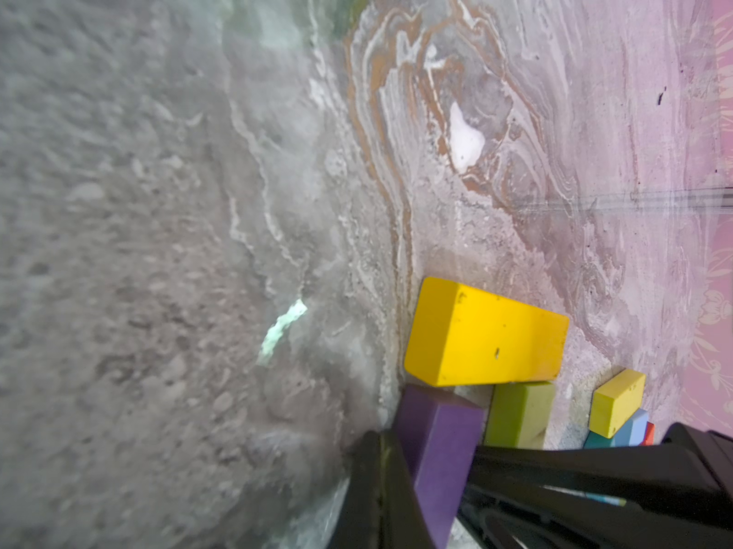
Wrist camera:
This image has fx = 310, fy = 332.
How far away from the viewer does the lime green block @ (519, 411) sit? A rough figure will do. Don't use digits.
one hundred twenty-eight millimetres
How far away from the viewer does the spot at pixel (722, 502) sit? A rough figure will do. Don't use digits.
eighty-six millimetres
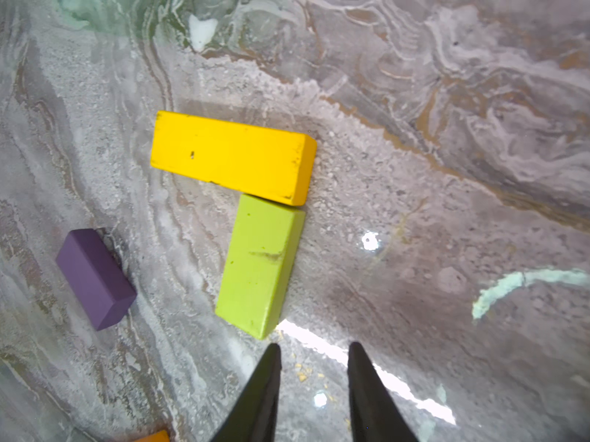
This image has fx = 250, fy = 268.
How far away from the viewer does the yellow block @ (231, 157) sit? A rough figure will do. Don't use digits.
one hundred twenty-two millimetres
How far away from the viewer does the lime block @ (260, 263) sit? A rough figure will do. Don't use digits.
one hundred nineteen millimetres
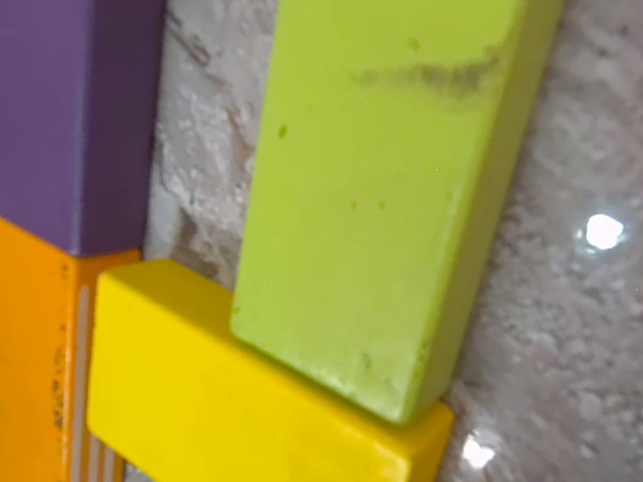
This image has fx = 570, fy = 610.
How far away from the viewer does the spot at pixel (588, 473) sit? A rough figure will do. Don't use digits.
seventy-one millimetres
How far away from the viewer does the lime green block @ (395, 110) sit? A rough figure will do. Don't use digits.
sixty-five millimetres
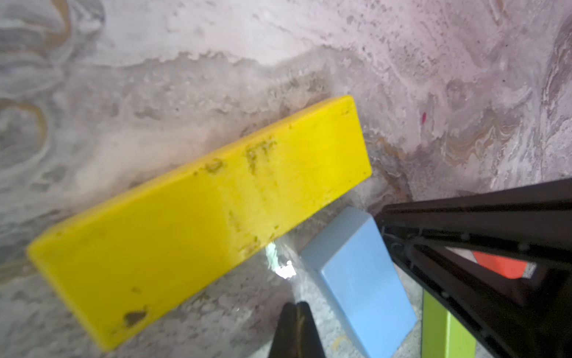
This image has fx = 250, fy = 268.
How far away from the viewer does the yellow block @ (198, 220) sit? A rough figure will do. Don't use digits.
sixty-four millimetres
How far away from the viewer does the spot at pixel (454, 262) sit? A rough figure will do. Don't use digits.
one hundred two millimetres
